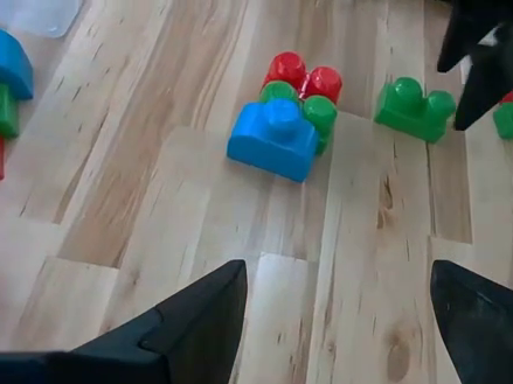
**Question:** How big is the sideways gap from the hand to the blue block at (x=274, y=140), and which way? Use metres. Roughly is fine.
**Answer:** 0.03 m left, more or less.

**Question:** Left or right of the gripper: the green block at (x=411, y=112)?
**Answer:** The green block at (x=411, y=112)? right.

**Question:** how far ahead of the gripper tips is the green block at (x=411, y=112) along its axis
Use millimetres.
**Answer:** It's 245 mm.

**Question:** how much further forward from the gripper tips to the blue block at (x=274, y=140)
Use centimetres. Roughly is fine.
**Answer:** The blue block at (x=274, y=140) is 17 cm ahead.

